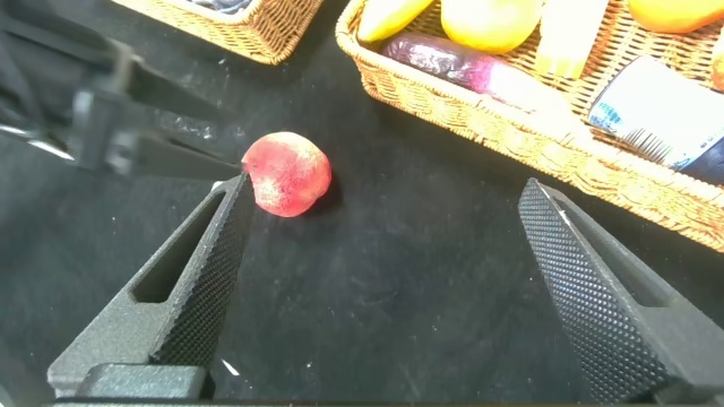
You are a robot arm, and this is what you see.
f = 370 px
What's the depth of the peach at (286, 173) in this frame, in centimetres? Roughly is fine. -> The peach at (286, 173) sits about 28 centimetres away.
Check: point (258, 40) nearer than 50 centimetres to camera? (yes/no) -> yes
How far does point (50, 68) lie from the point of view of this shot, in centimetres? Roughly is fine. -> That's 20 centimetres.
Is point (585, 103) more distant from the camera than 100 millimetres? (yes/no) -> yes
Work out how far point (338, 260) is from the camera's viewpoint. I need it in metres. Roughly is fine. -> About 0.31 metres.
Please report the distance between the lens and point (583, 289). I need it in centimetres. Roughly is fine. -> Depth: 9 centimetres.
